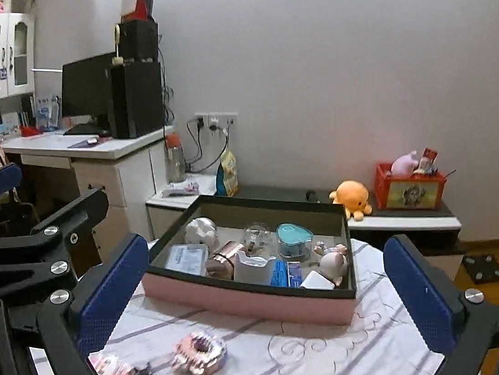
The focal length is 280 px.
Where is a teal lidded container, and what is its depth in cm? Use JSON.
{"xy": [293, 239], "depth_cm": 43.0}
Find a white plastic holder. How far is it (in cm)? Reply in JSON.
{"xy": [253, 266], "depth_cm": 34.4}
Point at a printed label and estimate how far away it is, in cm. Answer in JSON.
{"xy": [188, 257], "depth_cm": 38.4}
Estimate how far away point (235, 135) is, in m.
1.50
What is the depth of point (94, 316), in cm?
6.3
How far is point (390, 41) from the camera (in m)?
1.21
